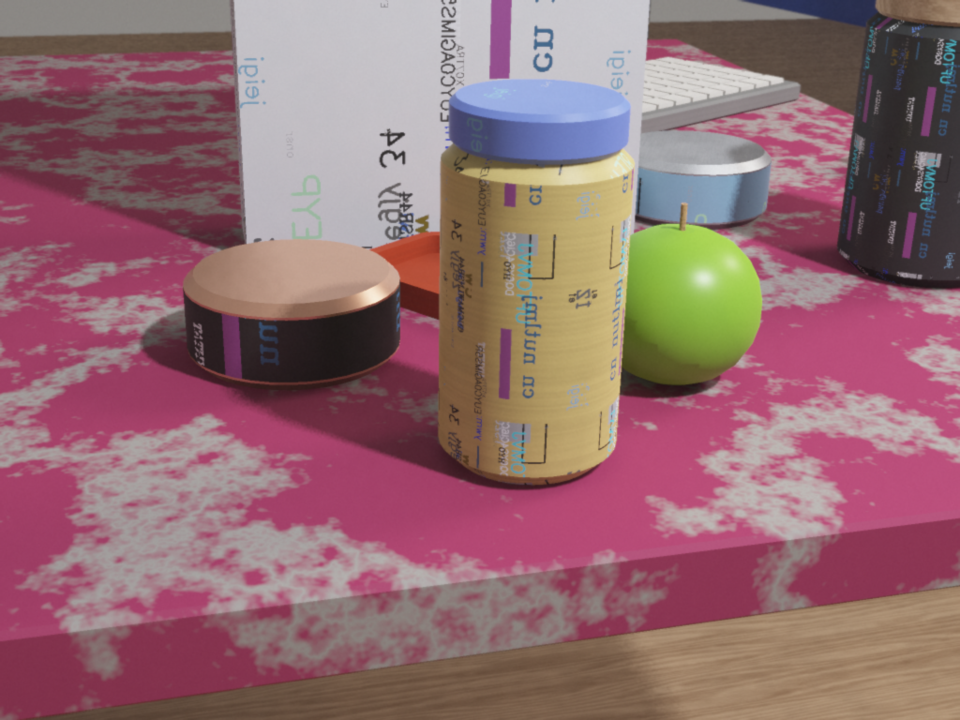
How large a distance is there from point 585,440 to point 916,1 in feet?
0.930

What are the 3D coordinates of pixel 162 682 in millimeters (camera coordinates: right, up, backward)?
(-89, -90, -369)

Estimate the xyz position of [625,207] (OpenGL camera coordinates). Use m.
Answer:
(0.045, 0.047, -0.406)

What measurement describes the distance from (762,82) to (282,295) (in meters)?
0.593

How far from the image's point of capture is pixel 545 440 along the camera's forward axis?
420 mm

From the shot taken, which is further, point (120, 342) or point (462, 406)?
point (120, 342)

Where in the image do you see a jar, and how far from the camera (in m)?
[532, 277], 0.398 m

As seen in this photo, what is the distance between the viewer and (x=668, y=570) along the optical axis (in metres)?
0.400

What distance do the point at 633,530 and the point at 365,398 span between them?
0.130 meters

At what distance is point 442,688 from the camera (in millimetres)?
1309

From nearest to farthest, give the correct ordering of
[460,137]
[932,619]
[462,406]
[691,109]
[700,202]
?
[460,137]
[462,406]
[700,202]
[691,109]
[932,619]

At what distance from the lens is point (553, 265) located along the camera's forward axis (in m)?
0.397

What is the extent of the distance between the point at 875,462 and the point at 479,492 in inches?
5.46

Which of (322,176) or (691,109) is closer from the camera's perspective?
(322,176)

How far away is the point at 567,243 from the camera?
0.395 meters

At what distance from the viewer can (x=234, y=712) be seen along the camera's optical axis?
1.268m

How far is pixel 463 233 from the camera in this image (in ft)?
1.322

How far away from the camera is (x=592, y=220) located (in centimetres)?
39.5
